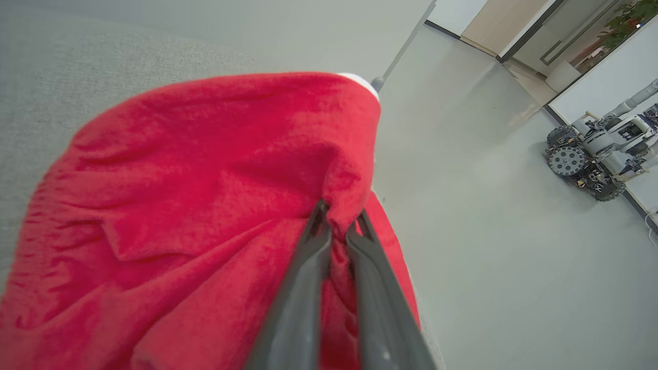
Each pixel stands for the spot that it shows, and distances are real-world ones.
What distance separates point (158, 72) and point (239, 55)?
0.112 metres

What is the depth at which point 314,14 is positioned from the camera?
0.568 m

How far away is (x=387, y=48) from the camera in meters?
0.713

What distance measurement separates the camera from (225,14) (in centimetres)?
50.6

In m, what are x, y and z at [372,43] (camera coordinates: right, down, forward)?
(0.115, -0.384, 0.684)

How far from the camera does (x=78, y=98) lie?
0.612 ft

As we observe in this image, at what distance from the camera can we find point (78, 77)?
197 mm

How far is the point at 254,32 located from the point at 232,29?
0.046 m

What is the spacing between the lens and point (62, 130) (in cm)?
16.8

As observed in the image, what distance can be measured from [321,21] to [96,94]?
526 mm

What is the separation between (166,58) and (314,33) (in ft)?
1.434

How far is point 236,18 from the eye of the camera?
0.520 m

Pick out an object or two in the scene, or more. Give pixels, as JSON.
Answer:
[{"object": "wheeled machine", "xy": [590, 160]}, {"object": "red garment", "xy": [205, 205]}]

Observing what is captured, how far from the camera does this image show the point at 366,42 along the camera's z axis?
673 mm

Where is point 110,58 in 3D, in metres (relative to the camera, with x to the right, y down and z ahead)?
(-0.201, -0.117, 0.224)
